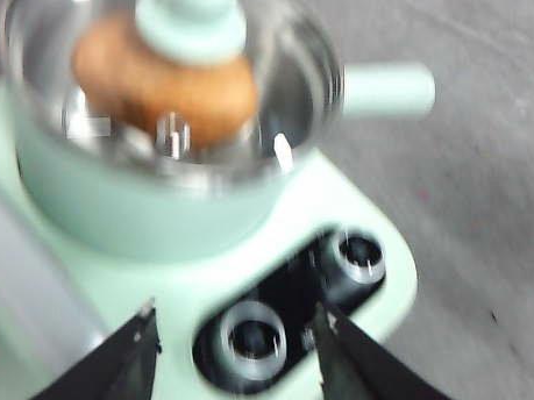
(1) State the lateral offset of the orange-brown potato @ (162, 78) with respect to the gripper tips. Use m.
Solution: Left by 0.04 m.
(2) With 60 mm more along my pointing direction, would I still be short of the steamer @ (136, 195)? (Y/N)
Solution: Y.
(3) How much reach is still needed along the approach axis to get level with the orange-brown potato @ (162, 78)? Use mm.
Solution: ~148 mm.
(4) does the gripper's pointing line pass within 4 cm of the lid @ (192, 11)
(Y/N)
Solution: N.
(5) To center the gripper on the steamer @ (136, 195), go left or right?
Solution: Left.
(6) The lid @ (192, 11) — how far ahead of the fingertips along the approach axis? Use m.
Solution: ~0.13 m.
